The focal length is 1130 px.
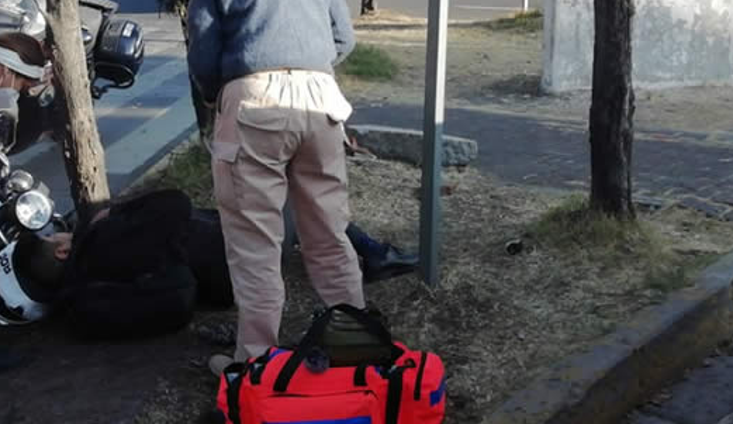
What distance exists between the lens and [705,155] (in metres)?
7.72

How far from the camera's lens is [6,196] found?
482cm

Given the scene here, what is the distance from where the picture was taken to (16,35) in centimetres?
457

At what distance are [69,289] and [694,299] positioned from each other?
8.15 feet

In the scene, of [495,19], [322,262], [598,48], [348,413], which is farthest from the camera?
[495,19]

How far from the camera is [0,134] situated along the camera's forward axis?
594 centimetres

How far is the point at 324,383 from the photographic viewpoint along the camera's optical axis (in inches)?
134

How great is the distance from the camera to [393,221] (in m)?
5.90

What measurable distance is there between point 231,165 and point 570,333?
58.3 inches

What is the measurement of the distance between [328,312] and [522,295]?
1.42 meters

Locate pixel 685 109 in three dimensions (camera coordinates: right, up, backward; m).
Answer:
(2.66, 0.86, -9.59)

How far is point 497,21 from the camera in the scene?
16900 mm

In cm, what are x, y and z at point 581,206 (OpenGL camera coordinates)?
(104, 3, -555)

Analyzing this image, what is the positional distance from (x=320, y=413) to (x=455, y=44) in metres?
11.5

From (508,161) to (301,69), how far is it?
388 centimetres

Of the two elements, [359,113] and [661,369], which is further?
[359,113]

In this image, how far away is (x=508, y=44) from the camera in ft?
47.2

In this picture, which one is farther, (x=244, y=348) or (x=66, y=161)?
(x=66, y=161)

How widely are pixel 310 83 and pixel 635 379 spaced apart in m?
1.57

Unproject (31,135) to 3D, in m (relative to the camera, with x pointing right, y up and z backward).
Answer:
(-1.96, 0.44, -6.52)

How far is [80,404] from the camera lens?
3.86 m

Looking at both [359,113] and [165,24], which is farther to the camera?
[165,24]

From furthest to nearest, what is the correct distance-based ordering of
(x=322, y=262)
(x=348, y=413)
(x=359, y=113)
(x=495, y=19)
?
(x=495, y=19), (x=359, y=113), (x=322, y=262), (x=348, y=413)
